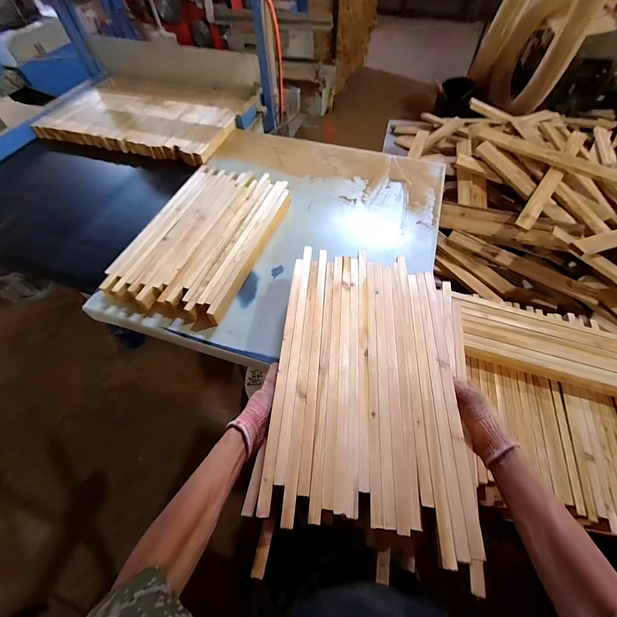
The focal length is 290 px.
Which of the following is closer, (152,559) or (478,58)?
(152,559)

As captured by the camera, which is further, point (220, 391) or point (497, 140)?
point (220, 391)

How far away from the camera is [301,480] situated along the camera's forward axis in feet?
1.42

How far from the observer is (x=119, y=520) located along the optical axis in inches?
48.49

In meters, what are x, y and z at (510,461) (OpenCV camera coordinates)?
(0.312, 0.236, 0.444)

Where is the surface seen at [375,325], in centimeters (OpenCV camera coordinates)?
(13.4, 3.3, 57.8)

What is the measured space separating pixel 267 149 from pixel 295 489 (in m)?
1.11

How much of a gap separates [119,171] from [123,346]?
0.92m

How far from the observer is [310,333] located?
0.57 metres

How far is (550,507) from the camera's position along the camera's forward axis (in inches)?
15.56

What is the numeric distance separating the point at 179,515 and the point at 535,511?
19.16 inches

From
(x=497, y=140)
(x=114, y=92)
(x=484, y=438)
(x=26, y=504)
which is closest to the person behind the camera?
(x=484, y=438)

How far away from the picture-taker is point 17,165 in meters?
1.04

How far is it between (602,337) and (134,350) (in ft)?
6.34

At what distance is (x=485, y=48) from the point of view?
1692 millimetres

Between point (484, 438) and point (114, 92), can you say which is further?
point (114, 92)

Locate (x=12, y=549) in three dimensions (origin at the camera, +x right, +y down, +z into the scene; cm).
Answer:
(-121.0, 98.5, 117.4)

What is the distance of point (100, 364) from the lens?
1.51 m

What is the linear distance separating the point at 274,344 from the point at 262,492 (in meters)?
0.30

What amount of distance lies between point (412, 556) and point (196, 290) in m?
0.65

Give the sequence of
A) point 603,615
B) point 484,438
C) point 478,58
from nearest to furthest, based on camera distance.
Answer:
point 603,615, point 484,438, point 478,58

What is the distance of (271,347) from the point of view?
65.6 cm

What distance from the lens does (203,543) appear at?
15.27 inches
